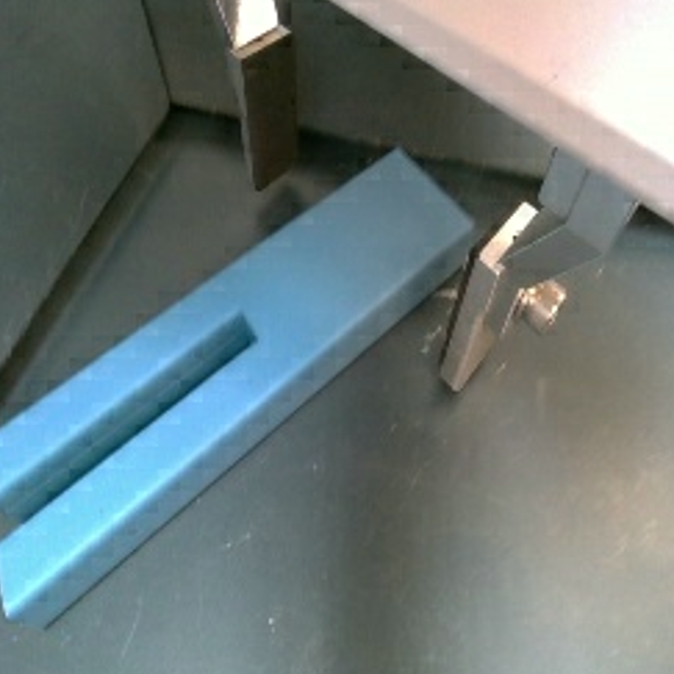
1. Which is the more distant of the point at (511,198) and the point at (306,328)?
point at (511,198)
2. Give me the range from the camera to the point at (245,287). Give it in centimeters. Just the number.
13.5
3. Looking at this photo, what's the depth of the point at (467,581), in centimeters? Just the number.
11.1
4. Give the 3D distance separating the point at (314,375) and the point at (245,287). Give it in centimeters. Just the number.
3.1
5. Please tell me the depth of the point at (137,165) as seen from the camera. Give it in centimeters. Just the number.
18.3
